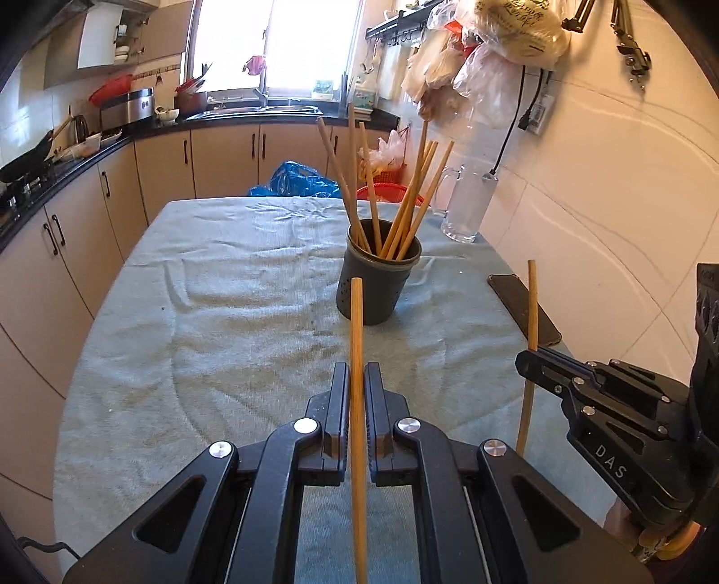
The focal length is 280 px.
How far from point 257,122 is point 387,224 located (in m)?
1.211

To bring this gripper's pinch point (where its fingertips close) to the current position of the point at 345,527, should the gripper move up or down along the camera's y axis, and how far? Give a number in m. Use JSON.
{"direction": "down", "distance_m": 0.147}

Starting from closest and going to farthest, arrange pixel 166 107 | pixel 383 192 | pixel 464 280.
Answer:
pixel 464 280
pixel 383 192
pixel 166 107

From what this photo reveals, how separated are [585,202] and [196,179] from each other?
1.600 m

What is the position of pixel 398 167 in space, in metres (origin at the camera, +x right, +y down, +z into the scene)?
(0.194, -0.617, 1.181)

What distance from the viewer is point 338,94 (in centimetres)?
148.0

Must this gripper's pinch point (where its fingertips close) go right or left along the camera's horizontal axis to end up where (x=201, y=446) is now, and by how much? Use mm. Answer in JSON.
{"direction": "left", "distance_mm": 135}

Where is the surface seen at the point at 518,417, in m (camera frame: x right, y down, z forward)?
(0.189, 0.138, 0.262)

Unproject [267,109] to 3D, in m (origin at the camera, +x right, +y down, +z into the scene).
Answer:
(-0.511, -1.078, 1.235)

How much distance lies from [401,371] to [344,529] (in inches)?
6.89

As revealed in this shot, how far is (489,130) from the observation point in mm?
640

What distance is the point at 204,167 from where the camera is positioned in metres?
1.154

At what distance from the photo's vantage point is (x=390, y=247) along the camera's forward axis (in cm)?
31.0

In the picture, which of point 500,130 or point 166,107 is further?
point 166,107

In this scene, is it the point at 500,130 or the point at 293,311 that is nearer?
the point at 293,311

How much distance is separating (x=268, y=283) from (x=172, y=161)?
4.304 feet

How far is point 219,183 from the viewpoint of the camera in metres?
1.241

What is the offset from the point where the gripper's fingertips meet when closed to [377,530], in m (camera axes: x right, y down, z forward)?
(0.017, 0.152, 0.035)

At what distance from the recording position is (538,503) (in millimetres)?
44

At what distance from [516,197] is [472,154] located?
243 mm

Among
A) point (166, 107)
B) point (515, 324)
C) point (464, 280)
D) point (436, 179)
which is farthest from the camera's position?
point (166, 107)

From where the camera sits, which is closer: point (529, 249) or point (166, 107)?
point (529, 249)

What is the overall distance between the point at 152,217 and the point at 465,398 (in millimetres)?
1741

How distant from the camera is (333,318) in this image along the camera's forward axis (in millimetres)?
326

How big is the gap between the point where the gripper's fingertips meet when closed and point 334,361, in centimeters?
15.7

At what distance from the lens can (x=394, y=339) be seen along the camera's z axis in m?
0.321

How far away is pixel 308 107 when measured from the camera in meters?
1.340
